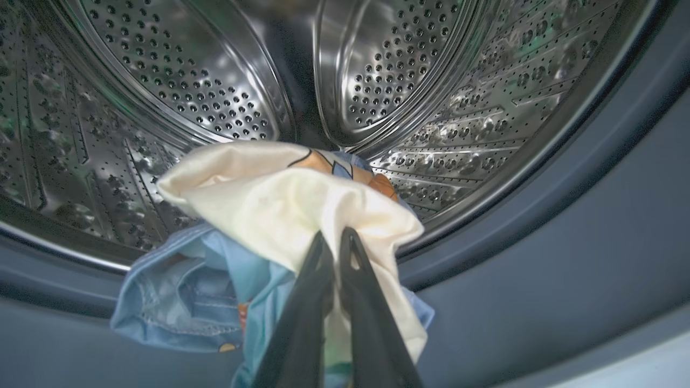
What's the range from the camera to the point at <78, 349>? 4.9 in
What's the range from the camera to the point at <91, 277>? 5.8 in
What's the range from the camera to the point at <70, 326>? 5.0 in
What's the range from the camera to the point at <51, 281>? 5.3 in
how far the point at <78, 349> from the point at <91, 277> 1.5 in
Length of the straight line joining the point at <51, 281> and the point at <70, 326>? 1.1 in
